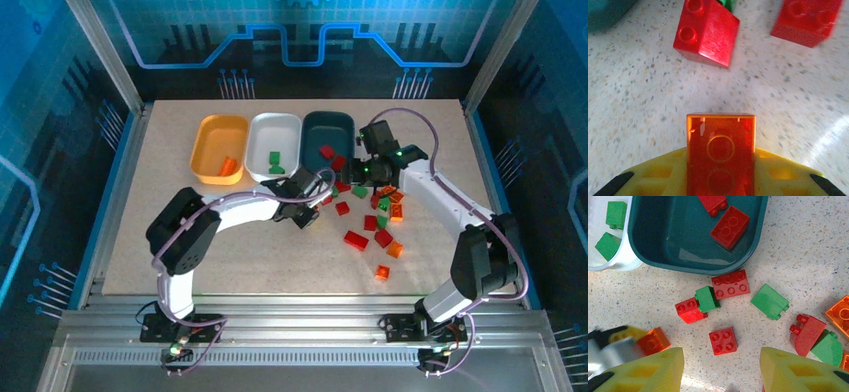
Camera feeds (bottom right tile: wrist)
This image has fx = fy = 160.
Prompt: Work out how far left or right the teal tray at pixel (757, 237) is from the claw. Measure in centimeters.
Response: right by 3.8 cm

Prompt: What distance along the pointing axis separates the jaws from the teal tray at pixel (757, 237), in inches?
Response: around 4.1 in

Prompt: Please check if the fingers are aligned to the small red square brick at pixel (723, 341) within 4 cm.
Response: no

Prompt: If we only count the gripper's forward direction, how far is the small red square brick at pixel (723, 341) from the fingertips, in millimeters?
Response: around 97 mm

